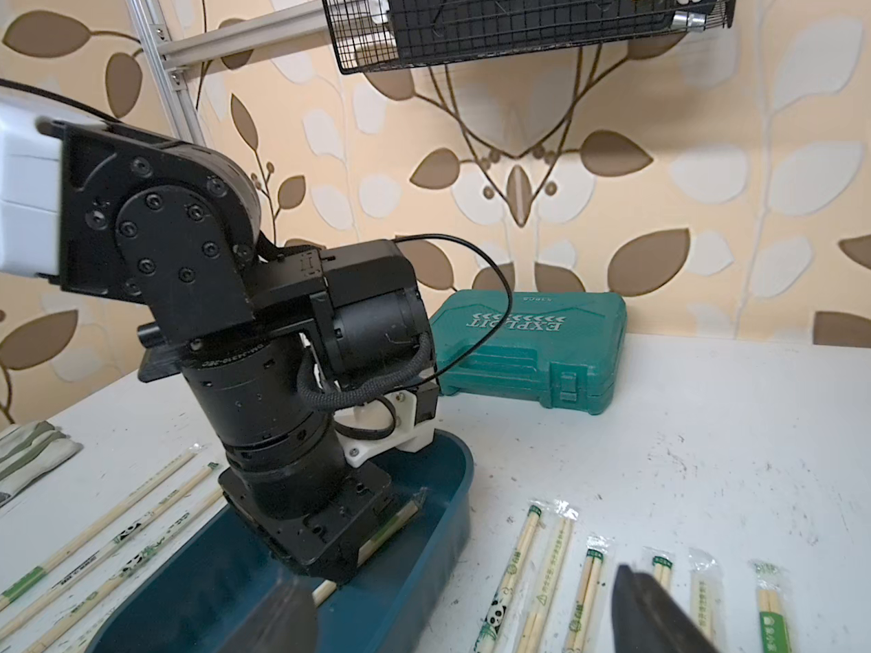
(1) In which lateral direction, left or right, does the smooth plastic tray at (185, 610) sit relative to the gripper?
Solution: left
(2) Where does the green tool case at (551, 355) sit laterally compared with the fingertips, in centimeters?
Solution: right: 9.9 cm
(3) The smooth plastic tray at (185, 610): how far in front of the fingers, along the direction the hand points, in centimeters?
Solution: approximately 14.4 cm
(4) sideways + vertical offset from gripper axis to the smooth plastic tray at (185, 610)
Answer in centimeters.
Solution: left: 18.7 cm, down: 20.4 cm
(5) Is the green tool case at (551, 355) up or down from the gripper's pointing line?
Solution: down
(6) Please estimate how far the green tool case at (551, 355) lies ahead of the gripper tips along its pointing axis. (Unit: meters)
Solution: approximately 0.368 m
